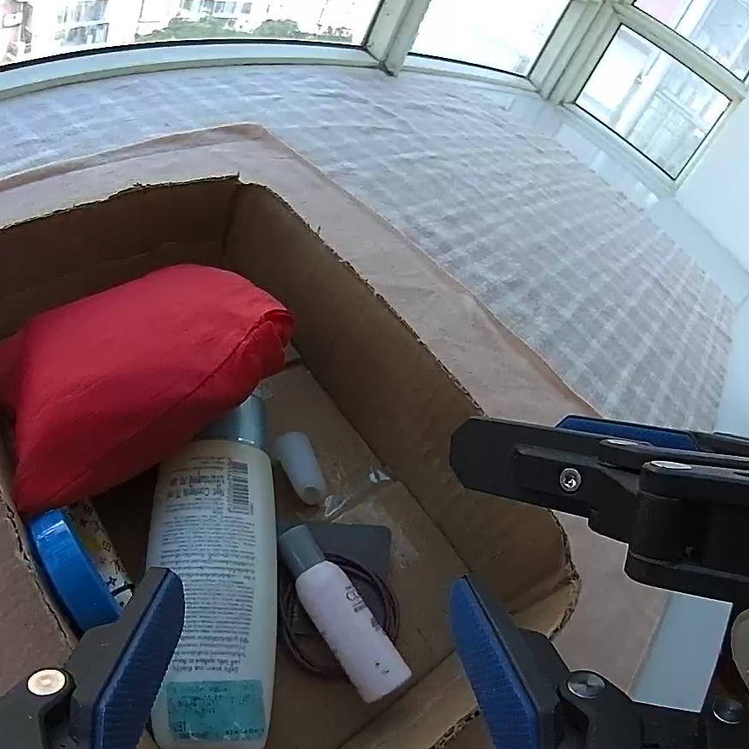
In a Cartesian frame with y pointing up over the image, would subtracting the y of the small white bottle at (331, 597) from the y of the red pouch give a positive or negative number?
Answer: Positive
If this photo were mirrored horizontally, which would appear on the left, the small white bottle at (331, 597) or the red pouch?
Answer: The small white bottle
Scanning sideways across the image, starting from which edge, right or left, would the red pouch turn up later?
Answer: Right
